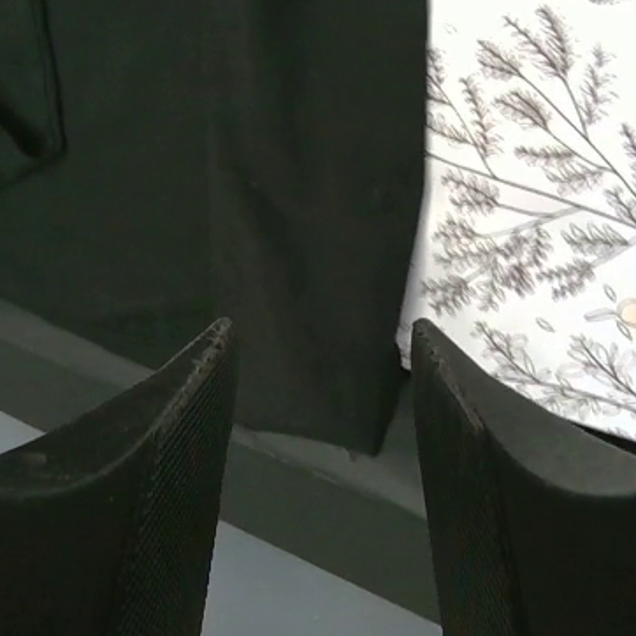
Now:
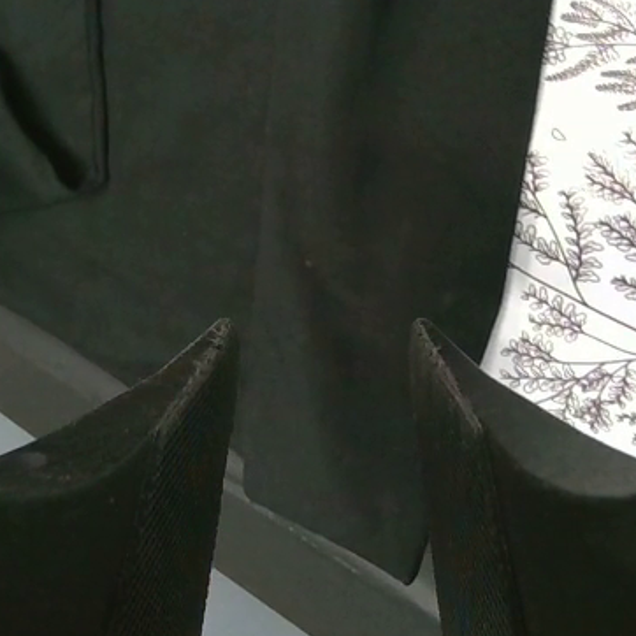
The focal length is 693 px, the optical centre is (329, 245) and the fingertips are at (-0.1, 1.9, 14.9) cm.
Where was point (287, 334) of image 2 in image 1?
[242, 255]
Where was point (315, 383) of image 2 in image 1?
[273, 295]
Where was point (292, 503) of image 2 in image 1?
[263, 407]
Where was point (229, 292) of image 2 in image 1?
[187, 230]
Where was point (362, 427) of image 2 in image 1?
[319, 326]
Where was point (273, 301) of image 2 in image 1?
[226, 227]
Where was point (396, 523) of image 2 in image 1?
[356, 401]
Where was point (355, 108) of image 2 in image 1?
[277, 33]
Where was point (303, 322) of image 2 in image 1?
[255, 241]
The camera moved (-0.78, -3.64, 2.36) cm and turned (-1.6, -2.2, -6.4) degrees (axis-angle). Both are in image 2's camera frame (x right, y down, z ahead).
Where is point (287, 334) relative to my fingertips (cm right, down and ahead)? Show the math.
Same point in image 1: (242, 255)
Lens distortion: small
With the camera's turn undone = (242, 255) rotated by (1.6, 2.2, 6.4) degrees = (269, 227)
Parallax in y = 227 - 334 = -107 px
Pixels from centre = 227 - 245 = -18 px
Depth = (focal length * move down - pixels from centre * move ahead) / parallax = (693 * (-3.64) - (-18) * 2.36) / (-107) = (-2522.52 - (-42.48)) / (-107) = -2480.04 / (-107) = 23.2 cm
Right of the camera = (x - centre x) * depth / focal length = (287 - 329) * 23.2 / 693 = -1.4 cm
Down from the camera = (y - centre y) * depth / focal length = (334 - 245) * 23.2 / 693 = 3.0 cm
From the fingertips = (right, down, depth) - fingertips = (-1.4, 3.0, 23.2) - (-0.1, 1.9, 14.9) = (-1.3, 1.1, 8.3) cm
Is that point where the fingertips would close? no
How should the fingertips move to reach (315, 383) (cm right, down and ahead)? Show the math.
Same point in image 1: (273, 295)
Lens distortion: small
With the camera's turn undone = (273, 295) rotated by (1.6, 2.2, 6.4) degrees = (296, 270)
Parallax in y = 270 - 383 = -113 px
Pixels from centre = 270 - 245 = 25 px
Depth = (focal length * move down - pixels from centre * move ahead) / parallax = (693 * (-3.64) - 25 * 2.36) / (-113) = (-2522.52 - 59) / (-113) = -2581.52 / (-113) = 22.8 cm
Right of the camera = (x - centre x) * depth / focal length = (315 - 329) * 22.8 / 693 = -0.5 cm
Down from the camera = (y - centre y) * depth / focal length = (383 - 245) * 22.8 / 693 = 4.5 cm
From the fingertips = (right, down, depth) - fingertips = (-0.5, 4.5, 22.8) - (-0.1, 1.9, 14.9) = (-0.4, 2.6, 7.9) cm
Is that point where the fingertips would close? no
